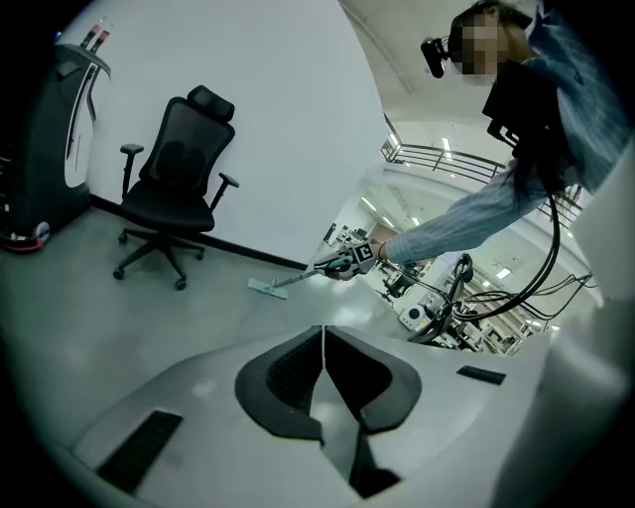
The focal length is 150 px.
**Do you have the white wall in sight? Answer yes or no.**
yes

